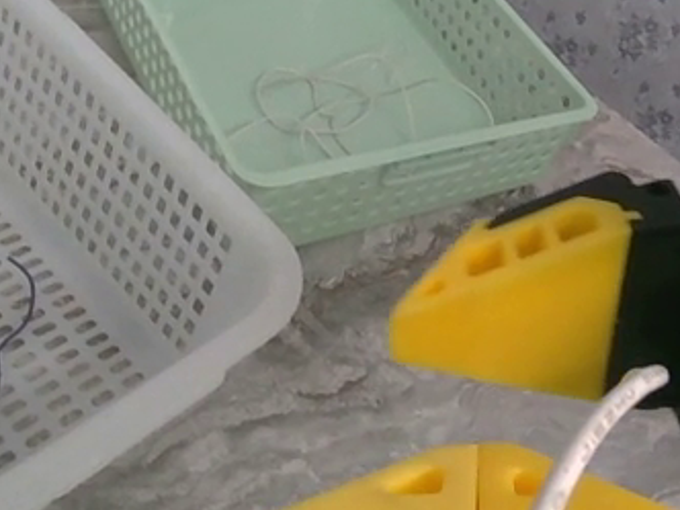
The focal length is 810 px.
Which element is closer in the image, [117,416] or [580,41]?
[117,416]

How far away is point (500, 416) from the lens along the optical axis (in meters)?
0.45

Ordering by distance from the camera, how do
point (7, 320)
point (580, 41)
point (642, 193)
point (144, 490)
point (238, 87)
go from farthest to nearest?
1. point (580, 41)
2. point (238, 87)
3. point (7, 320)
4. point (144, 490)
5. point (642, 193)

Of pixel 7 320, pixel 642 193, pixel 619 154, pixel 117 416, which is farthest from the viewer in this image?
pixel 619 154

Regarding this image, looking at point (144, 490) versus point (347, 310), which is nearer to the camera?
point (144, 490)

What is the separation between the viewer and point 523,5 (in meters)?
0.76

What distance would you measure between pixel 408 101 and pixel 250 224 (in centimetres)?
27.4

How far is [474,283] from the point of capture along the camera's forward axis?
0.19 meters

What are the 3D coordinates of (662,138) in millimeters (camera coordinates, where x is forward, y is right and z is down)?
(715, 302, -109)

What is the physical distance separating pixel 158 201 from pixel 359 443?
15.6 cm

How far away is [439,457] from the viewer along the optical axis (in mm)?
87

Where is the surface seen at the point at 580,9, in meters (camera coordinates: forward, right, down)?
(0.718, 0.225, -0.231)

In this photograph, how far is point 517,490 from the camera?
79mm

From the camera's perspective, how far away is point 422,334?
196mm

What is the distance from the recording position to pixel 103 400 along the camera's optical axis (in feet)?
1.32

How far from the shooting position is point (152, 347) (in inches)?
16.55

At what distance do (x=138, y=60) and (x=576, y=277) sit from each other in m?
0.41

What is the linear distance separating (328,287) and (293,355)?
0.167 feet

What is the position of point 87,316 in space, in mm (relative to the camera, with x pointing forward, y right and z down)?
(429, -124, 30)

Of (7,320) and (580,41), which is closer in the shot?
(7,320)

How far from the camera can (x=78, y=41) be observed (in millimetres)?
402

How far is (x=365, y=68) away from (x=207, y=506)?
0.35 meters

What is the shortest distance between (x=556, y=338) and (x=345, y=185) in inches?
10.53
